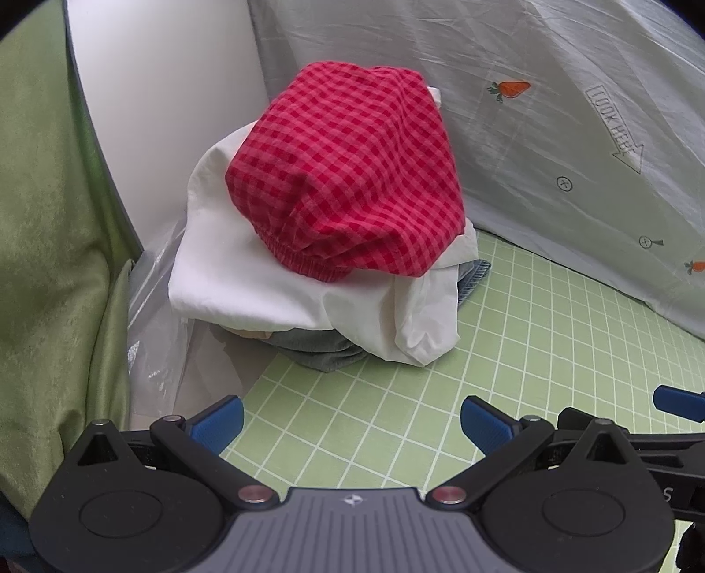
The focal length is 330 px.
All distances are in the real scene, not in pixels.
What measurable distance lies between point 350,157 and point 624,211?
0.48 metres

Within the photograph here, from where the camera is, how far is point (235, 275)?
0.894 feet

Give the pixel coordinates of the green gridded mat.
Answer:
(506, 374)

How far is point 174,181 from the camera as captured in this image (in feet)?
1.52

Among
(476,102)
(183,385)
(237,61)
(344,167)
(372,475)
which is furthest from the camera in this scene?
(237,61)

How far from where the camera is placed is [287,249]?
0.845ft

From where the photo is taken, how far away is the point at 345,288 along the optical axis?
0.905 feet

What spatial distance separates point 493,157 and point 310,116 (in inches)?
14.69

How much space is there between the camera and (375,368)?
365 millimetres

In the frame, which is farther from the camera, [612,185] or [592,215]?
[592,215]

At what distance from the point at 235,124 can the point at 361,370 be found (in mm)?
527

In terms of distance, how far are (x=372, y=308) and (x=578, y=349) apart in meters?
0.32

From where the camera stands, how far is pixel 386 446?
0.982 feet

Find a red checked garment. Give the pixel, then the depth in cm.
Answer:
(348, 180), 23.6 cm

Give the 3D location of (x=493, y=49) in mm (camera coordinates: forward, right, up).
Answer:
(337, 213, 399)

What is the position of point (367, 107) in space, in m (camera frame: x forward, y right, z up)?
(0.259, 0.014, 0.190)

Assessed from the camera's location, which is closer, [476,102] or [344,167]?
[344,167]

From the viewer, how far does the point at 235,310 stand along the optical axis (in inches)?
9.85

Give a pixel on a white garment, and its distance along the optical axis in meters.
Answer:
(264, 282), 0.268 meters

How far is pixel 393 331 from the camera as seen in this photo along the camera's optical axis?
1.081 ft
